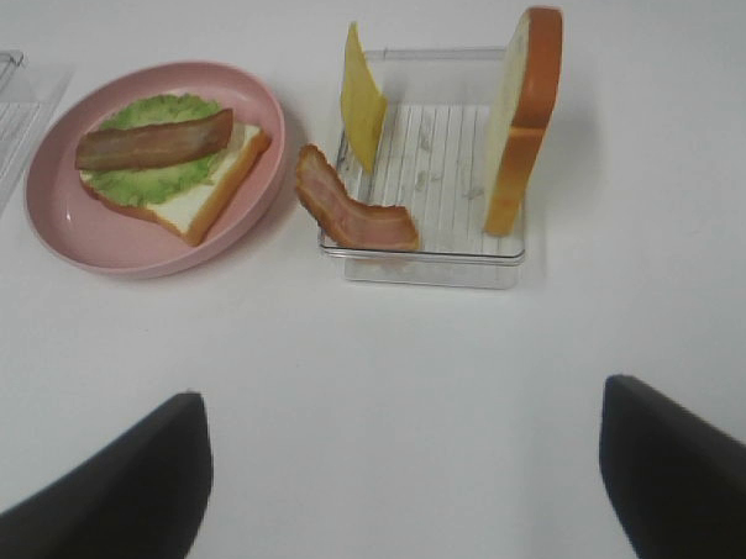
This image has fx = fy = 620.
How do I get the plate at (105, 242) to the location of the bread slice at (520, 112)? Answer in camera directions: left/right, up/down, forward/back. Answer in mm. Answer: right 288, up 67 and back 126
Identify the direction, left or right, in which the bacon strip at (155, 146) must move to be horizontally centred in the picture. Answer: right
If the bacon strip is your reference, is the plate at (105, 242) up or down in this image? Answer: down
